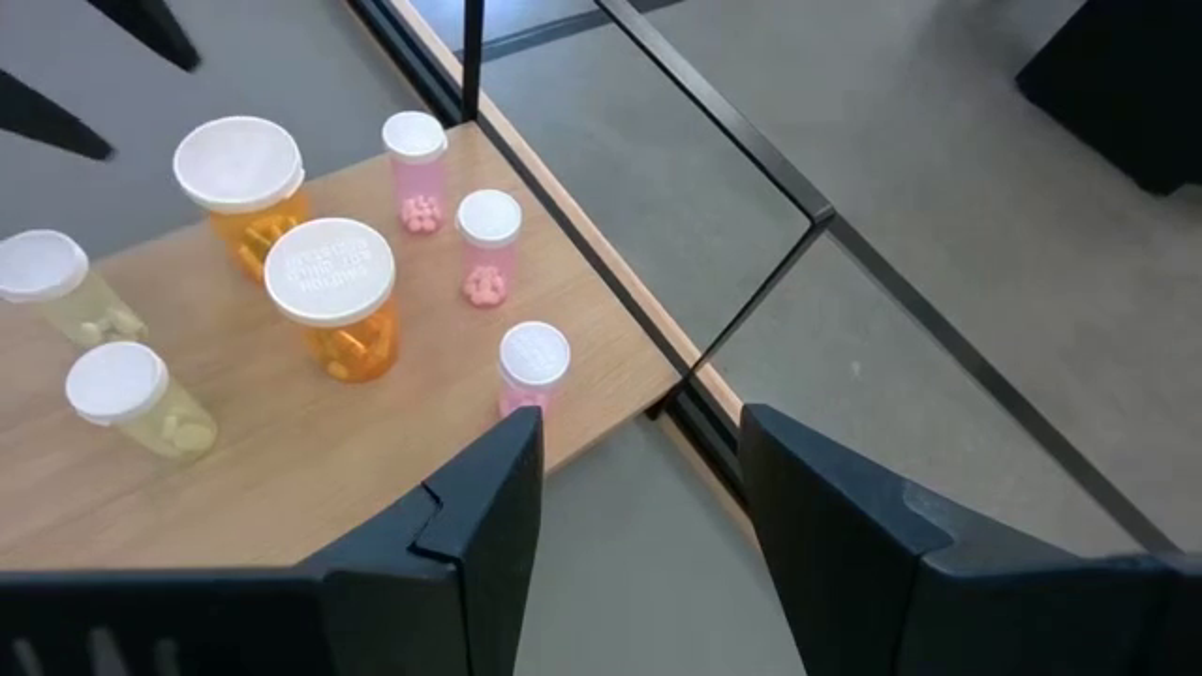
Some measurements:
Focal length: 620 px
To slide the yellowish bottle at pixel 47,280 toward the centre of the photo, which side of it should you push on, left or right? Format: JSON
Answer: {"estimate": "left"}
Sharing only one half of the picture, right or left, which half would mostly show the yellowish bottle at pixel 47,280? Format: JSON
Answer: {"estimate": "left"}
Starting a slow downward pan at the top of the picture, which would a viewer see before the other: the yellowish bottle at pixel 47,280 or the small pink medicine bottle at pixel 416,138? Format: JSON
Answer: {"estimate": "the small pink medicine bottle"}
